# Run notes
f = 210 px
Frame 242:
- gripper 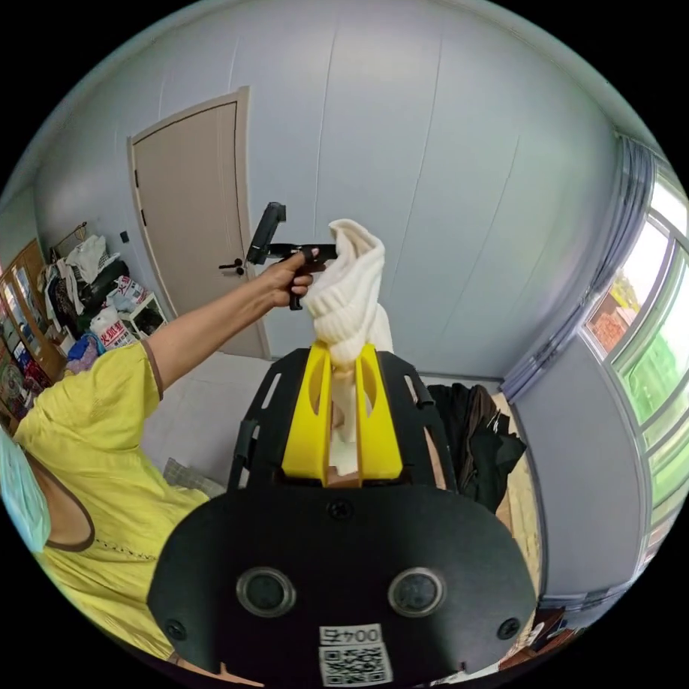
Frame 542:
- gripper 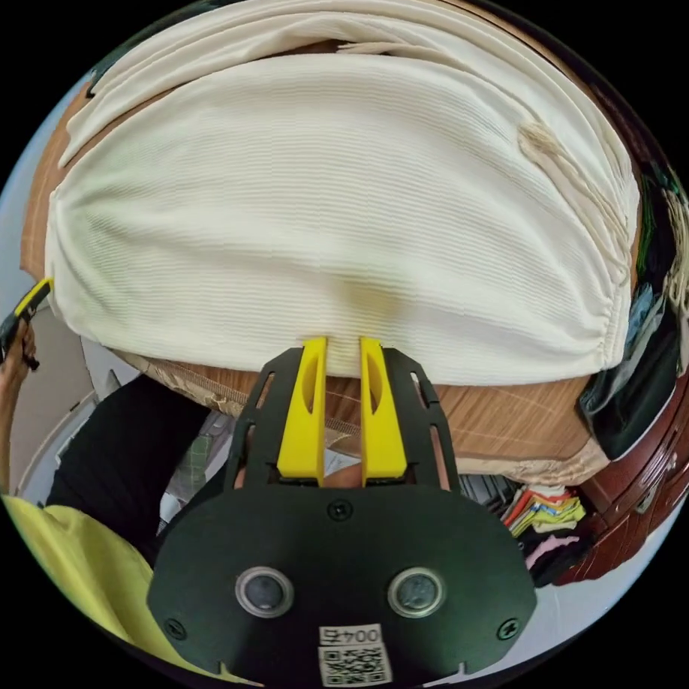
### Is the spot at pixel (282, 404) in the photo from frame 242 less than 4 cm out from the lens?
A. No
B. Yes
A

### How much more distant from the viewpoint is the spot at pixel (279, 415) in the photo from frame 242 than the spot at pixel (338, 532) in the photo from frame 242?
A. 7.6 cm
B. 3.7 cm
B

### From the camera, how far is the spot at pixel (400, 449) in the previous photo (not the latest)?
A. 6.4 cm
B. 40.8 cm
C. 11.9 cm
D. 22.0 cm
A

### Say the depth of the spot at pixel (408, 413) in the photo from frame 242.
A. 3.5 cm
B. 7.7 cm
B

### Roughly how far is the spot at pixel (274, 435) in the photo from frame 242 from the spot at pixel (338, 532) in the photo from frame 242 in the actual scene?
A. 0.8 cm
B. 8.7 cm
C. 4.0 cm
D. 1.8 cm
C

